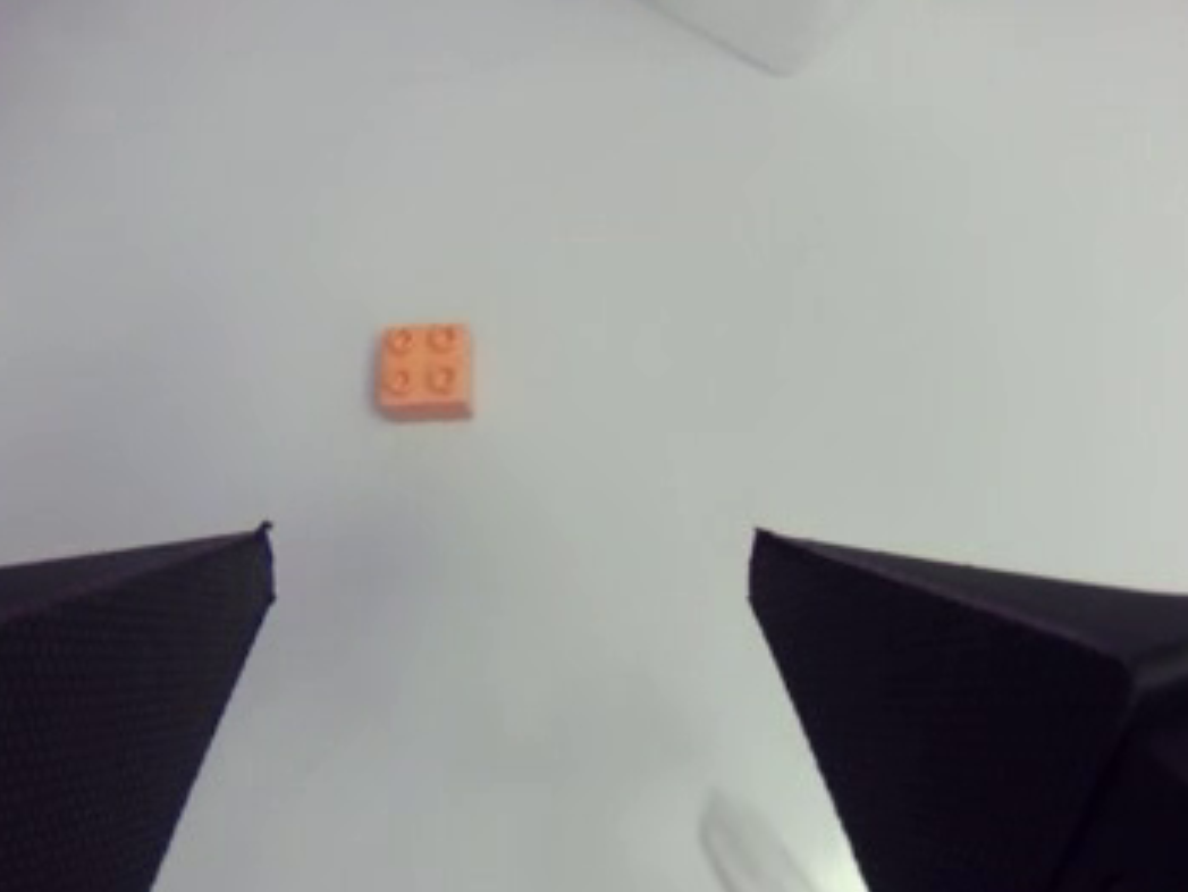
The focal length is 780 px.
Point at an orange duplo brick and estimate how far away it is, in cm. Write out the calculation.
Pixel: (427, 352)
Edge pixels: (423, 325), (423, 420)
Span in the image = 420 − 325 = 95 px
Physical span ≈ 3.7 cm
Distance from the camera = focal length × physical span / span in the image = 780 × 3.7 / 95 = 30.4 cm
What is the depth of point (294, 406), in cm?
29.7
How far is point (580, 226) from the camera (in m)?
0.322
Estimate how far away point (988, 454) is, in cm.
26.4
